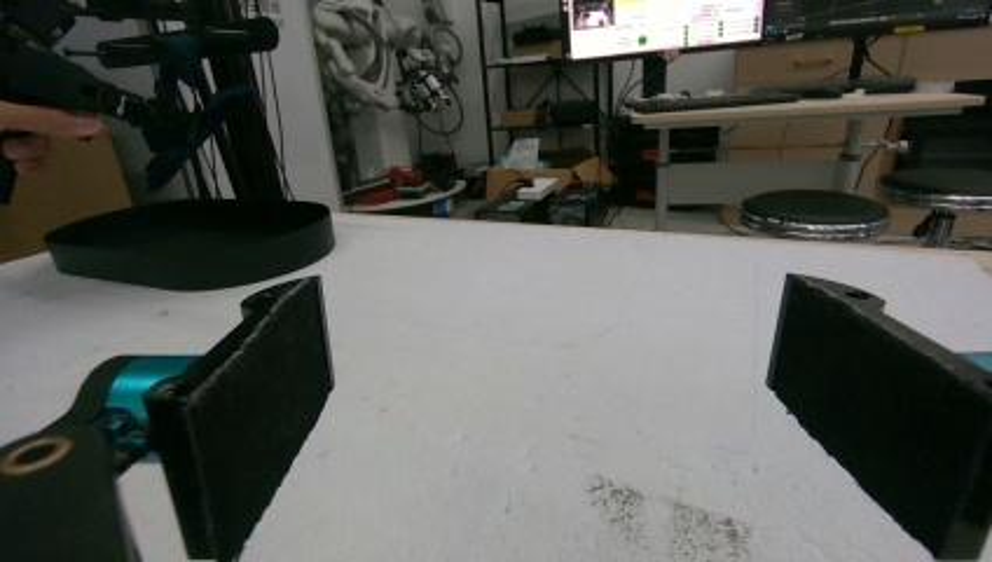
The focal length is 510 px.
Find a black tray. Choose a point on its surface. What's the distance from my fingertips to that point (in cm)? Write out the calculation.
Where the fingertips would meet: pixel (535, 310), depth ≈ 11.2 cm
Black tray: pixel (167, 256), depth ≈ 38.1 cm
Forward = object depth − fingertip depth = 38.1 − 11.2 = 26.9 cm
Right of the fingertips ≈ -25.6 cm
Down from the fingertips ≈ -2.5 cm
Straight-line distance = √(forward² + right² + down²) = √(26.9² + (-25.6)² + (-2.5)²) = 37.2 cm
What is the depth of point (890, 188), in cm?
129.9
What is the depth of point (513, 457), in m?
0.193
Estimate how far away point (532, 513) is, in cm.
16.7
